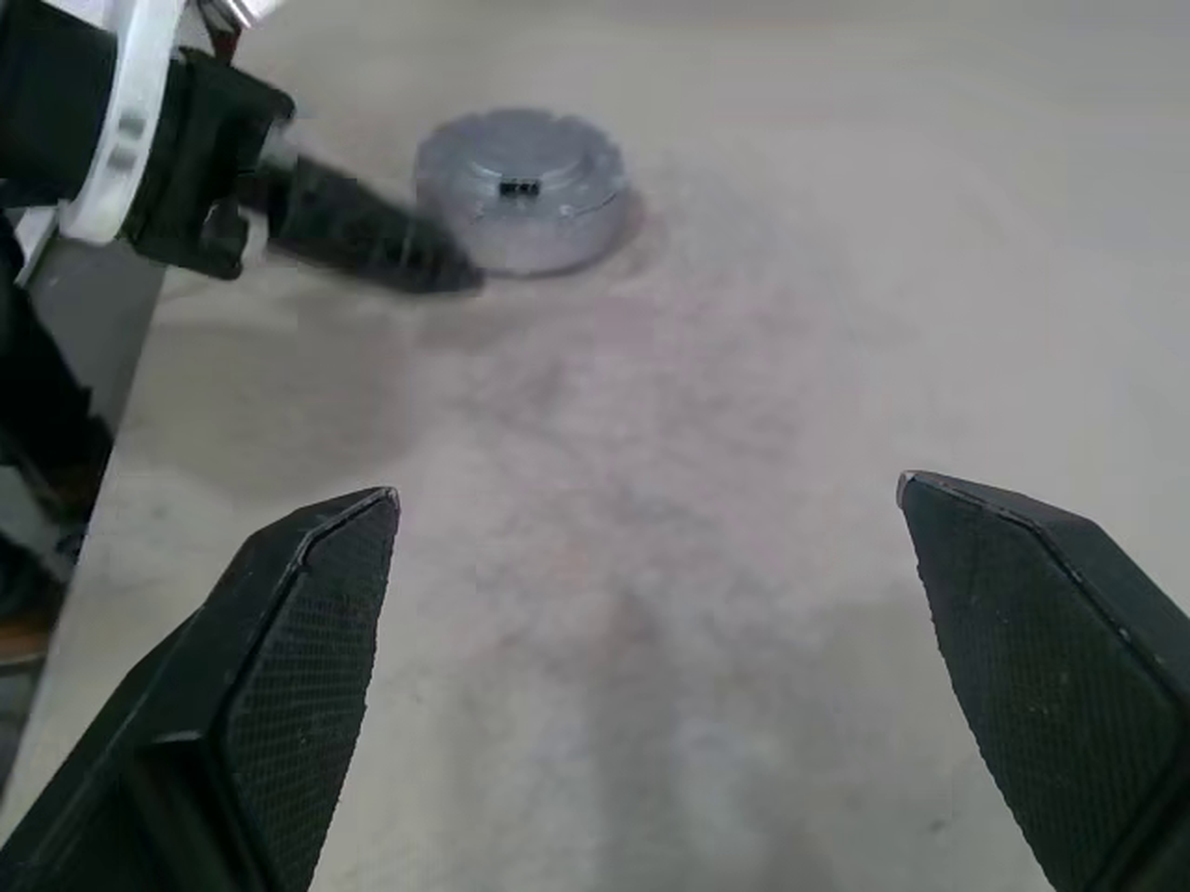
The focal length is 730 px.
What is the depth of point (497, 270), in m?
0.313
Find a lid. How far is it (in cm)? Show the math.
Pixel: (517, 157)
Edges: (415, 192), (633, 192)
Apparent size = 633 - 415 = 218 px
Physical size: about 9.5 cm
Distance = focal length * physical size / apparent size = 730 * 9.5 / 218 = 31.8 cm
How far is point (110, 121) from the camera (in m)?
0.189
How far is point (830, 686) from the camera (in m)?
0.191
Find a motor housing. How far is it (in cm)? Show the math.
Pixel: (525, 231)
Edges: (417, 192), (633, 192)
Apparent size = 633 - 417 = 216 px
Physical size: about 9.4 cm
Distance = focal length * physical size / apparent size = 730 * 9.4 / 216 = 31.8 cm
